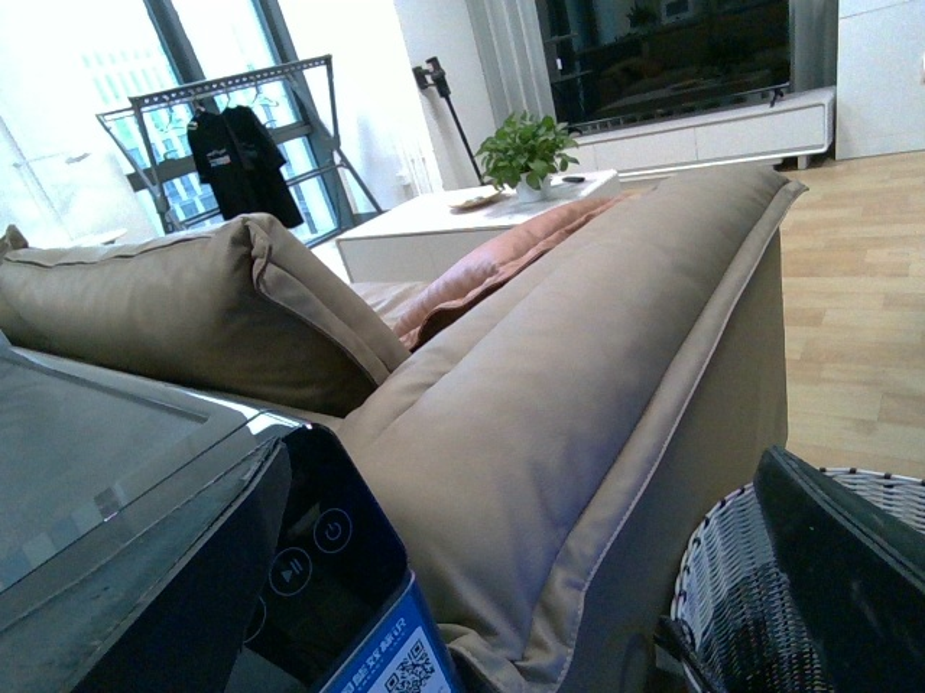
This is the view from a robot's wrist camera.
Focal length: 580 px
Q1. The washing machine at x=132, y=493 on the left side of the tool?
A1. yes

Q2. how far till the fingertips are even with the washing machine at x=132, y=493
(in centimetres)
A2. Roughly 9.5 centimetres.

